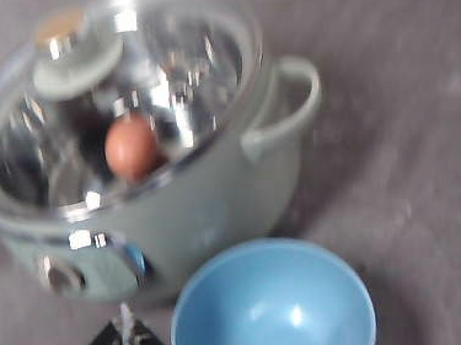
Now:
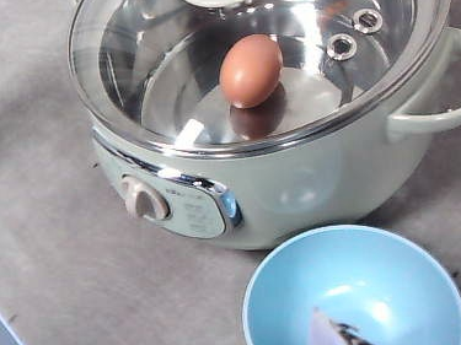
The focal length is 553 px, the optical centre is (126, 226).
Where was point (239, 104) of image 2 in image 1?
[129, 175]
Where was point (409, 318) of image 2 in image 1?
[330, 317]
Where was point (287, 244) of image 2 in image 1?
[198, 279]
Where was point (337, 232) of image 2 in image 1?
[239, 256]
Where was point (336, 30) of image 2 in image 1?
[189, 94]
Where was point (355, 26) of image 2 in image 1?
[205, 86]
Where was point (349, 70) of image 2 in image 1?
[210, 120]
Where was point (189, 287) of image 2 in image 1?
out of view
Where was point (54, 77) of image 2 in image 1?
out of view
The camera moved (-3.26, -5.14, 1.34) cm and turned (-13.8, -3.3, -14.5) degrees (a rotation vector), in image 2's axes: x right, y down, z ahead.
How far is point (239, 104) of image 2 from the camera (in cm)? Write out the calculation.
In image 1: (129, 175)
Lens distortion: small
With the camera's turn undone = (129, 175) rotated by (13.8, 3.3, 14.5) degrees = (193, 43)
Shift in y = 43 - 104 = -61 px
Pixels from centre = 43 - 226 = -183 px
Depth = (focal length * move down - pixels from centre * move ahead) / shift = (553 * (-5.14) - (-183) * 1.34) / (-61) = (-2842.42 - (-245.22)) / (-61) = -2597.2 / (-61) = 42.6 cm
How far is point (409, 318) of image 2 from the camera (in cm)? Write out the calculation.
In image 1: (330, 317)
Lens distortion: small
With the camera's turn undone = (330, 317) rotated by (13.8, 3.3, 14.5) degrees = (349, 237)
Shift in y = 237 - 318 = -81 px
Pixels from centre = 237 - 226 = 11 px
Depth = (focal length * move down - pixels from centre * move ahead) / shift = (553 * (-5.14) - 11 * 1.34) / (-81) = (-2842.42 - 14.74) / (-81) = -2857.16 / (-81) = 35.3 cm
